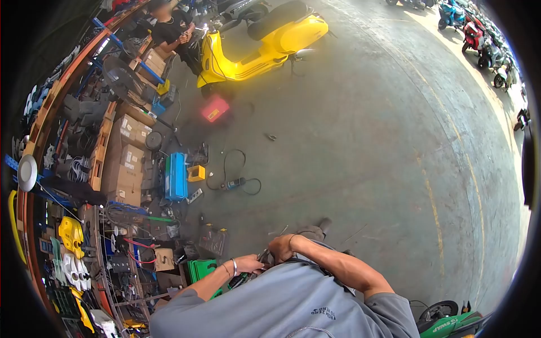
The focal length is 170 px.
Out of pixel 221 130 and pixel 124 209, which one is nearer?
pixel 124 209

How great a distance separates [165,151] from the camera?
7.197 feet

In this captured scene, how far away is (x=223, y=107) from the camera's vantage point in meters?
1.920

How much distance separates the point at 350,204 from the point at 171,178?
193.0cm

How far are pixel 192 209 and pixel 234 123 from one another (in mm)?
1106

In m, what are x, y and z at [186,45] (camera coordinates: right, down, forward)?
(-0.807, -1.160, 1.203)

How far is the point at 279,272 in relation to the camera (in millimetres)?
320

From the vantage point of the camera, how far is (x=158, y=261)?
1369mm

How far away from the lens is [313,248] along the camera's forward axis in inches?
15.25

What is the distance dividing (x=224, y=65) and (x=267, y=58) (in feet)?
1.501

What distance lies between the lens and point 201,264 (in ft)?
4.513

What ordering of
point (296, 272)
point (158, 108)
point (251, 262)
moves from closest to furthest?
1. point (296, 272)
2. point (251, 262)
3. point (158, 108)

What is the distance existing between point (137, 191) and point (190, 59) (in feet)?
6.440

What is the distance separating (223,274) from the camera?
411 mm

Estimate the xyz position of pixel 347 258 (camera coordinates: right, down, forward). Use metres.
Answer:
(0.186, 0.224, 0.355)

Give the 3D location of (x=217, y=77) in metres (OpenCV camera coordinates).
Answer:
(-0.533, -0.896, 1.509)

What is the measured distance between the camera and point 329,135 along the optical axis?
1.597 meters

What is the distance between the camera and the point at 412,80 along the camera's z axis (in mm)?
1484

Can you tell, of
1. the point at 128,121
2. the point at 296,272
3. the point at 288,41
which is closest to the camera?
the point at 296,272

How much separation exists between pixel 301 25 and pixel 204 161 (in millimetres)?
1769

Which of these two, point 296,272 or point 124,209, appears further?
point 124,209

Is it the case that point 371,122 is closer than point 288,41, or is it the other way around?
point 288,41

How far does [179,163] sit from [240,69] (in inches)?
52.37
